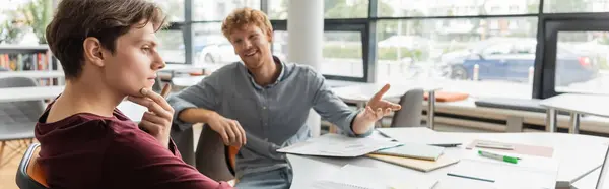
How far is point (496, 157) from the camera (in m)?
1.542
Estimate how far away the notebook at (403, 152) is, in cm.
158.5
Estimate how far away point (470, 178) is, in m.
1.354
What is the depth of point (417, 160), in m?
1.533
